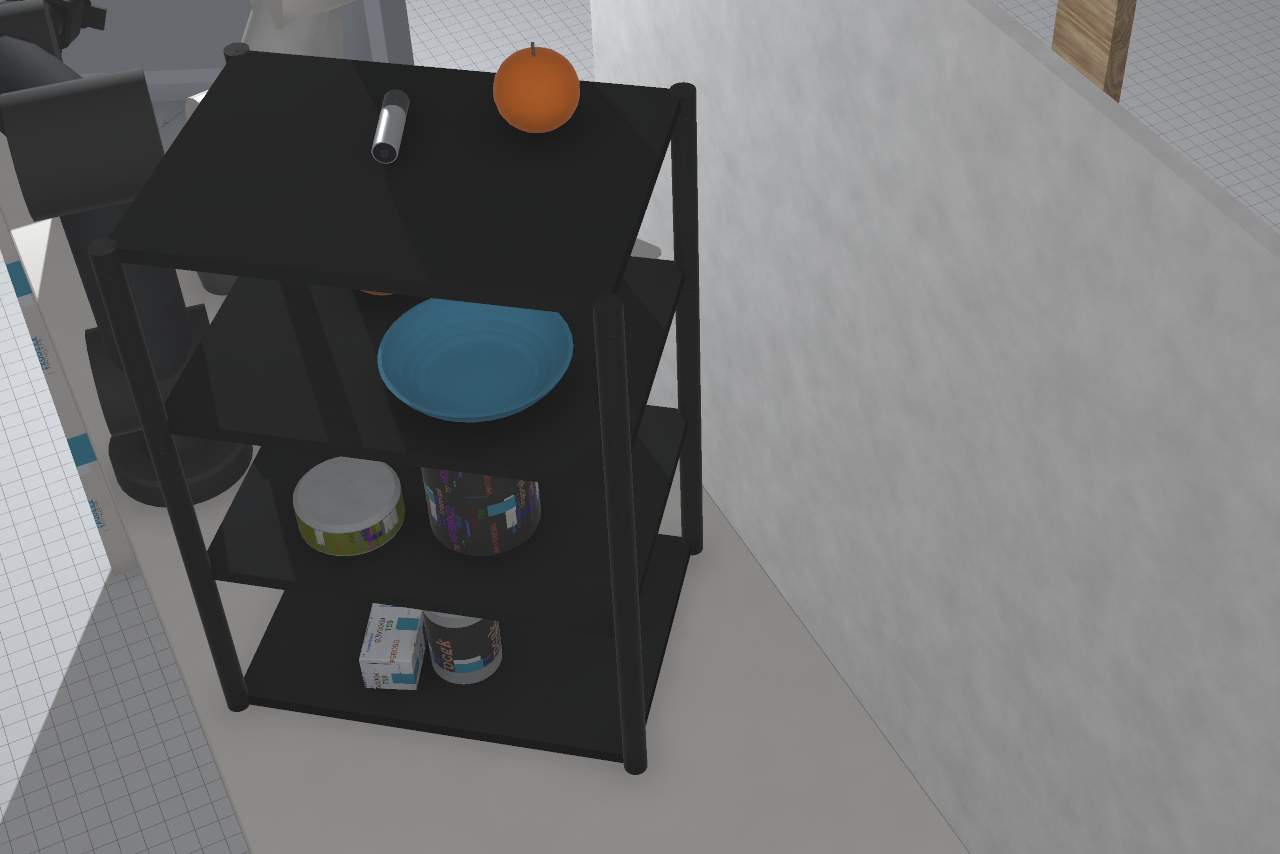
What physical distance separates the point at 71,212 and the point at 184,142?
0.602ft

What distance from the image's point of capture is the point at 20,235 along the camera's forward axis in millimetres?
2039

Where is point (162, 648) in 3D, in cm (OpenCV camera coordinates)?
(-72.9, 33.8, 280.1)

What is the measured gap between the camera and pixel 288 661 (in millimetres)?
1570

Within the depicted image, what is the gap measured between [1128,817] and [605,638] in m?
0.620

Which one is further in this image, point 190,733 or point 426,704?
point 190,733

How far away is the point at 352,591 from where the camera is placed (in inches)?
55.72

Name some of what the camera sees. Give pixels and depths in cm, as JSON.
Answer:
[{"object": "bowl", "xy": [473, 358], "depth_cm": 135.7}, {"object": "can", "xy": [348, 506], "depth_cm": 143.0}]

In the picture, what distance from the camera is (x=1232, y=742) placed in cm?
161.8

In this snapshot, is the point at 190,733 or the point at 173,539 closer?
the point at 173,539

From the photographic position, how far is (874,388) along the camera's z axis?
2.056m

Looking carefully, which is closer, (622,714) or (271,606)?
(622,714)

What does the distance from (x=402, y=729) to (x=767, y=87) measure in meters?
0.888

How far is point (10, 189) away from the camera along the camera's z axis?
2.102 m

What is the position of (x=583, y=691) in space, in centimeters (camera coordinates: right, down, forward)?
(-4.7, 22.1, 153.5)

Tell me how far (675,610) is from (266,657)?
355mm

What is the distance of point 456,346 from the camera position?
53.80 inches

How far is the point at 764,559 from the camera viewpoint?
2.576 meters
